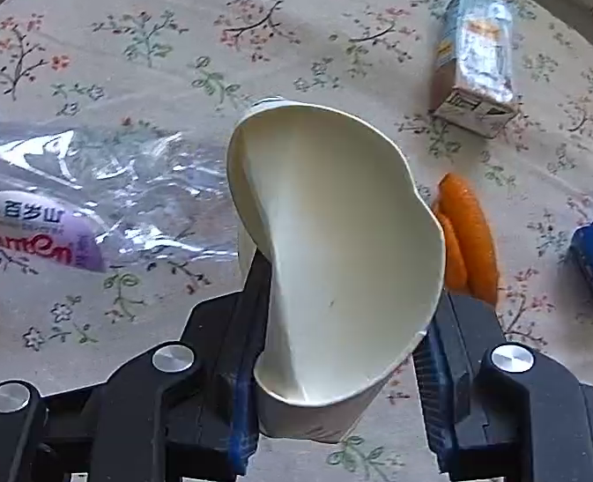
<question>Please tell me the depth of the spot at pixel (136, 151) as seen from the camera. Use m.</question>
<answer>Approx. 0.252m</answer>
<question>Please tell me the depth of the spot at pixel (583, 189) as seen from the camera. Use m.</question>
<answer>Approx. 0.375m</answer>
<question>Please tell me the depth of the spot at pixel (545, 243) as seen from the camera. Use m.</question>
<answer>Approx. 0.338m</answer>
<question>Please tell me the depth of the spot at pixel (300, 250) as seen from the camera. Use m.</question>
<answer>Approx. 0.096m</answer>
